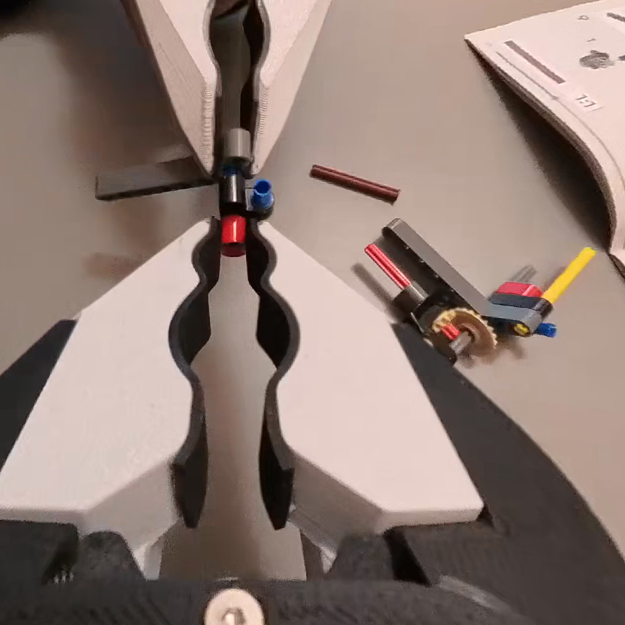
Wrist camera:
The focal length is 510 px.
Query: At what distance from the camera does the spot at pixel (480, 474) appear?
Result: The camera's distance to the spot at pixel (480, 474) comes out to 7 centimetres.
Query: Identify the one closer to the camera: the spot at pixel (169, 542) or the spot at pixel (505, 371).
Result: Of the spot at pixel (169, 542) and the spot at pixel (505, 371), the shallower in depth is the spot at pixel (169, 542).
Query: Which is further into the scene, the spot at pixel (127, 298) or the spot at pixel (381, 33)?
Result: Checking the spot at pixel (127, 298) against the spot at pixel (381, 33), the farther from the camera turns out to be the spot at pixel (381, 33).
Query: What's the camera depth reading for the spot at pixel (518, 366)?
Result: The depth of the spot at pixel (518, 366) is 22 centimetres.
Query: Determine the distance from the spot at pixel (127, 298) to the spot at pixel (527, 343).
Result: The distance from the spot at pixel (127, 298) to the spot at pixel (527, 343) is 17 centimetres.
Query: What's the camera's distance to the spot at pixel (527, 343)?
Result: The distance between the lens and the spot at pixel (527, 343) is 22 centimetres.
